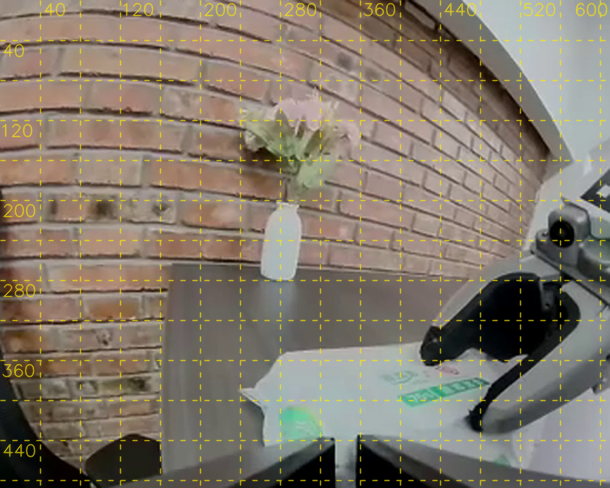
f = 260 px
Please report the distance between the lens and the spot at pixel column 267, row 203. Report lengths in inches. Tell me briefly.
About 20.1 inches.

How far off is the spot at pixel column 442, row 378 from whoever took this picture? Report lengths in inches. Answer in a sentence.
It's 5.0 inches away.

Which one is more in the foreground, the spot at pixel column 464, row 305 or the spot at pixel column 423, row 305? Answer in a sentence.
It looks like the spot at pixel column 464, row 305 is nearer.

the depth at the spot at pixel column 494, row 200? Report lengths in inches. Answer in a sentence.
The depth is 32.4 inches.

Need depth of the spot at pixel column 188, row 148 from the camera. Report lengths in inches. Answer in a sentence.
I'd say 17.2 inches.

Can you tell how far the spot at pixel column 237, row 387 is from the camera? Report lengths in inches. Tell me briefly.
Roughly 6.5 inches.

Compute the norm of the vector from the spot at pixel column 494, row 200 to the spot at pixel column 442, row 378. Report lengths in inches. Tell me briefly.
Roughly 37.8 inches.

